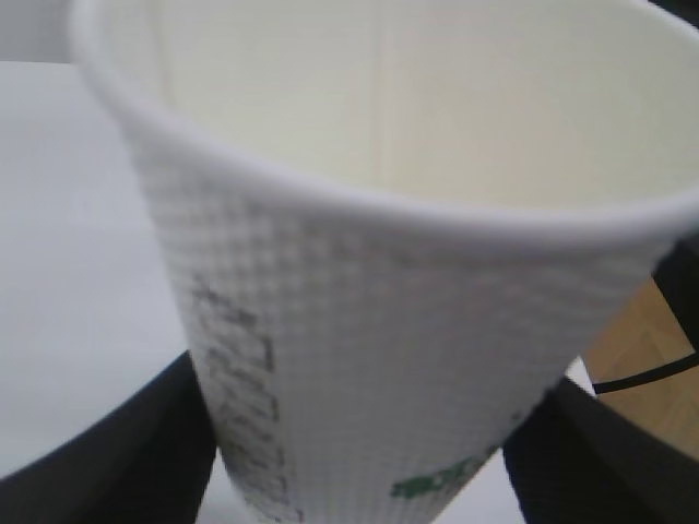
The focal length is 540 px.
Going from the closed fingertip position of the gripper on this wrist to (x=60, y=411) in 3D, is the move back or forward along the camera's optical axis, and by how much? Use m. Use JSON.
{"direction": "forward", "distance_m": 0.122}

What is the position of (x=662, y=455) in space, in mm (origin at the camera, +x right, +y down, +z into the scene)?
(44, 30, 76)

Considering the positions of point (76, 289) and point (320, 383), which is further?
point (76, 289)

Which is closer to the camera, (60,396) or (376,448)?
(376,448)

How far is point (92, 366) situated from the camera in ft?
0.858

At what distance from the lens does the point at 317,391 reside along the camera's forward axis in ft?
0.242

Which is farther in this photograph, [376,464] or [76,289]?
[76,289]

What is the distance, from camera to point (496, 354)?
0.228ft

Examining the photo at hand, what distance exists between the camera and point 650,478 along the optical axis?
0.229 ft

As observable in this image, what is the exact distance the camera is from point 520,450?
4.19 inches

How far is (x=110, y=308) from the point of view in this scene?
29.3 cm

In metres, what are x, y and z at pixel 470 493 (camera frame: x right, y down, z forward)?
(0.052, 0.108, 0.234)

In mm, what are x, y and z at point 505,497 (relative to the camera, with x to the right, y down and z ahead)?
(67, 109, 233)

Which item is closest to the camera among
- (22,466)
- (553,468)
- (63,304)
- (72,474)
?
(72,474)

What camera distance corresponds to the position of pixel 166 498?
0.091 m

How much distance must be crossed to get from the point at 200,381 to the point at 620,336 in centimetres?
128.8

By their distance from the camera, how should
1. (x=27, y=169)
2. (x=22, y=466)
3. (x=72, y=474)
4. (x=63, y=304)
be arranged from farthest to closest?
1. (x=27, y=169)
2. (x=63, y=304)
3. (x=22, y=466)
4. (x=72, y=474)

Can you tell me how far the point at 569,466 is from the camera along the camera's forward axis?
0.086 metres

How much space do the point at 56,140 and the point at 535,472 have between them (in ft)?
1.458

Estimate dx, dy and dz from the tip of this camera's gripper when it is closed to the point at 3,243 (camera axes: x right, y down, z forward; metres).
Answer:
(-0.213, -0.036, 0.210)

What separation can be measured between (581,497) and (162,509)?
66mm

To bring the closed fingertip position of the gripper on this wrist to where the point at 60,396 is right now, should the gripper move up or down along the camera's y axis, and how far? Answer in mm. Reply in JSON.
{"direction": "down", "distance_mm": 34}

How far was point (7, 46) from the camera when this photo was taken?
0.503 m

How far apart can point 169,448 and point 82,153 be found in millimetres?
385

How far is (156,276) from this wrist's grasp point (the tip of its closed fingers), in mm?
225

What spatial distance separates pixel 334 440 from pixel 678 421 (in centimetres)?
115.8
